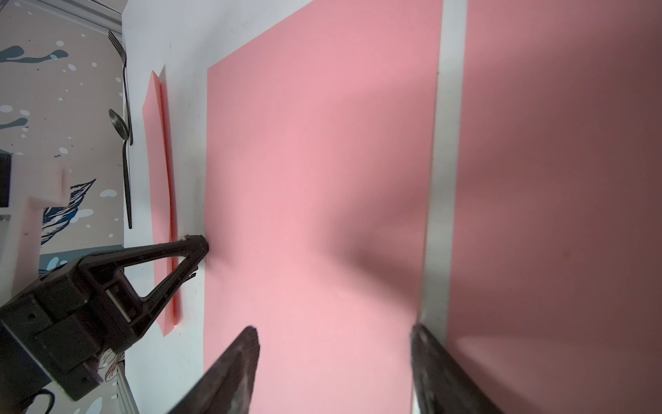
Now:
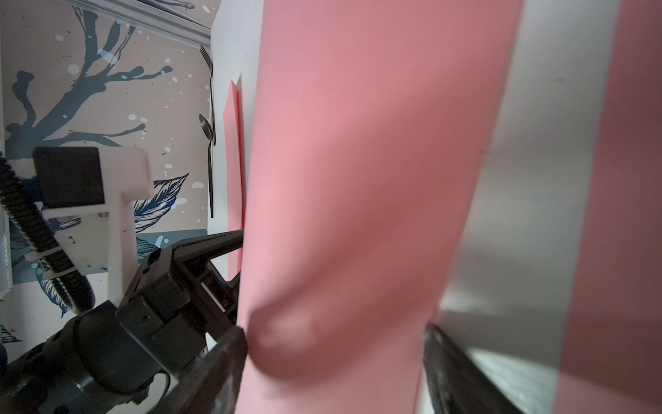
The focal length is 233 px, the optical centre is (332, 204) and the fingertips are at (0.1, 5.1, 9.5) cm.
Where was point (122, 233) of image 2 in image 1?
[23, 236]
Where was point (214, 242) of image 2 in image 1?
[130, 252]
